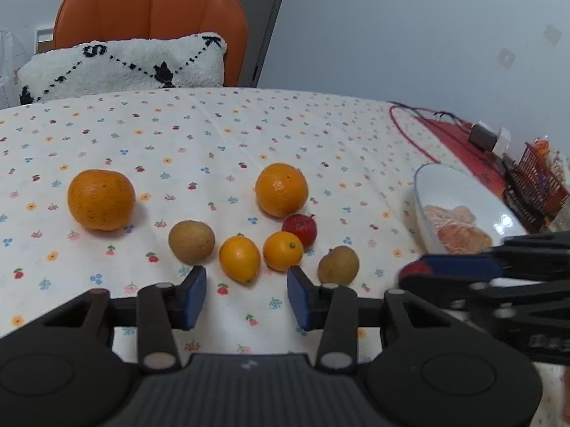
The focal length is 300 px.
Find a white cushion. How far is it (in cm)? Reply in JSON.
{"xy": [122, 66], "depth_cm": 53.3}
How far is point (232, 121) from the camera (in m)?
0.317
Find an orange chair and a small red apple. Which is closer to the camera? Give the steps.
Orange chair: at (151, 20), depth ≈ 63.2 cm
Small red apple: at (300, 228), depth ≈ 20.0 cm
Comparison: 20.0 < 63.2
Closer: small red apple
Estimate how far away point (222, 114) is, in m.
0.323
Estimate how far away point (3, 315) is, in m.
0.118
